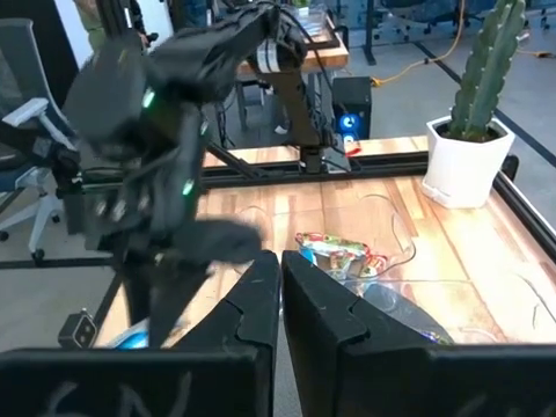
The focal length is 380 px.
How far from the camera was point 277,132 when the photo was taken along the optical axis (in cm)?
270.2

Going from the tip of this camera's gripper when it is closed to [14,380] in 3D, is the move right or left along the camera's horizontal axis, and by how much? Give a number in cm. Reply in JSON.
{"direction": "left", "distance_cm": 2.6}

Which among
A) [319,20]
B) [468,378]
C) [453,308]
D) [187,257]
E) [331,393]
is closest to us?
[468,378]

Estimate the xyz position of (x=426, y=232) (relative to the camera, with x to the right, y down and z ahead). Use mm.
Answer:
(273, 43, 716)

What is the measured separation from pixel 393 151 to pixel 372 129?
6.695ft

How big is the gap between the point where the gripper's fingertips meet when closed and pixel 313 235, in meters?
0.557

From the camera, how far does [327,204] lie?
0.807 m

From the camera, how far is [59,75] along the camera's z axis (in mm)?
2925

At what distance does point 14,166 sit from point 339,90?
70.86 inches

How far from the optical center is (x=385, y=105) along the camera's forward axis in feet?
10.457

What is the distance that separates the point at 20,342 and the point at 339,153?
159.5 centimetres

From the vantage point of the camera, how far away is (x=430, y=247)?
68.2 centimetres

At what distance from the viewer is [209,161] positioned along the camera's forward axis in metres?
0.967

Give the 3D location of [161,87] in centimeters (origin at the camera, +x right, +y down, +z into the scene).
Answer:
(-9.3, -9.6, 29.3)

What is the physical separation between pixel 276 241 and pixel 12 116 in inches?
62.23

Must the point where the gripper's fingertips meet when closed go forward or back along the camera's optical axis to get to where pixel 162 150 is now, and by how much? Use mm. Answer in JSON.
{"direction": "forward", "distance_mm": 193}

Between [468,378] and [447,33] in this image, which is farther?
[447,33]

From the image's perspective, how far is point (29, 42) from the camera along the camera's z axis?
5.717 ft

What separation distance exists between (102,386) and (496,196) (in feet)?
2.884

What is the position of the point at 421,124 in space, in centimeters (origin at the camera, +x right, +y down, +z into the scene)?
(105.1, -62.1, 285.3)

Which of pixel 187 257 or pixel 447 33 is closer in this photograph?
pixel 187 257

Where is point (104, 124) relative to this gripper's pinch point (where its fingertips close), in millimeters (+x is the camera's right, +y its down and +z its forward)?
(-131, -80, 161)

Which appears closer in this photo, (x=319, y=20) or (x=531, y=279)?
(x=531, y=279)

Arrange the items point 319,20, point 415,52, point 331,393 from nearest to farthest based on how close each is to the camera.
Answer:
point 331,393
point 319,20
point 415,52

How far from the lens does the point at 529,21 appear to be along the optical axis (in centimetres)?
451.4

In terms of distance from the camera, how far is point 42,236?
7.002ft

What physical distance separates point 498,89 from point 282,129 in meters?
2.034
